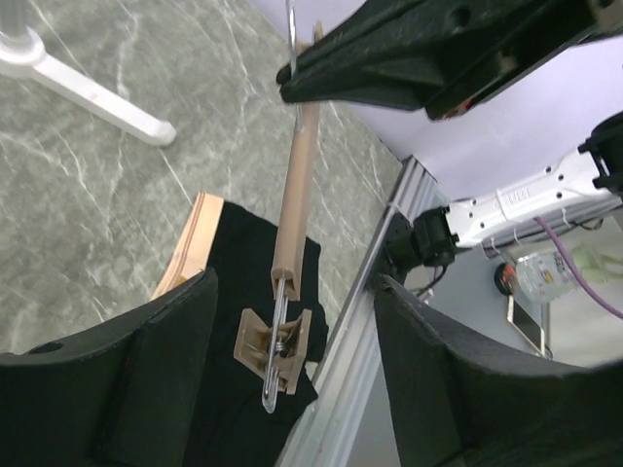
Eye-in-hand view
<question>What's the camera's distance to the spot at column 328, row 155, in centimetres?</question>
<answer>It's roughly 69.8 centimetres from the lens.</answer>
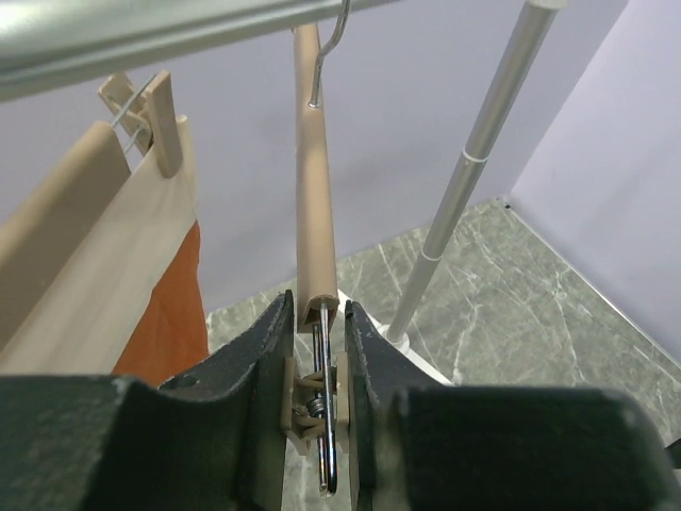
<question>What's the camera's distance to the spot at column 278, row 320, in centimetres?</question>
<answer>It's roughly 11.7 centimetres from the lens.</answer>
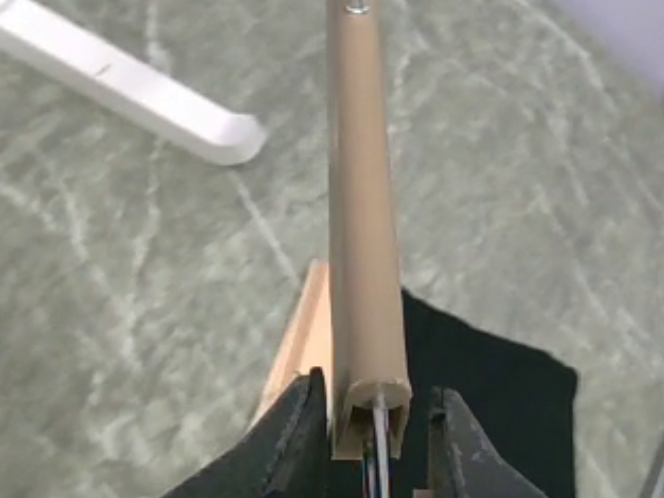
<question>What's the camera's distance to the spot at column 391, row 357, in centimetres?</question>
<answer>It's roughly 13.1 centimetres from the lens.</answer>
